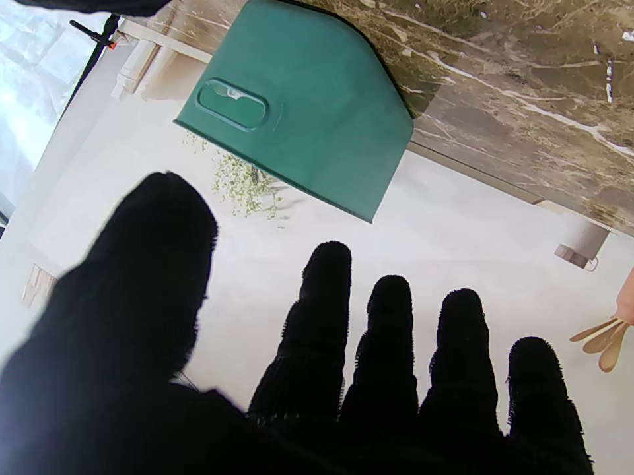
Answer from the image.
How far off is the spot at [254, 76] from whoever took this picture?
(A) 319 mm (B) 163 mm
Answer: (A) 319 mm
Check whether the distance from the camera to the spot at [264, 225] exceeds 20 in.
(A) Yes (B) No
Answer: (A) Yes
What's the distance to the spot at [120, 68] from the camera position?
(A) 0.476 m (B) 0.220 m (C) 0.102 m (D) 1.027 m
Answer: (D) 1.027 m
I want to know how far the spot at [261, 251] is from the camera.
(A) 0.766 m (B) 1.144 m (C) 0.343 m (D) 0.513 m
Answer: (A) 0.766 m
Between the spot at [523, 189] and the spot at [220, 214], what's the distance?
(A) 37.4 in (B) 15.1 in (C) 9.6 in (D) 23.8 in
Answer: (D) 23.8 in
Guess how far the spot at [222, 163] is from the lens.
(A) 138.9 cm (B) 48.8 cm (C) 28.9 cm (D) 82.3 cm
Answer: (D) 82.3 cm
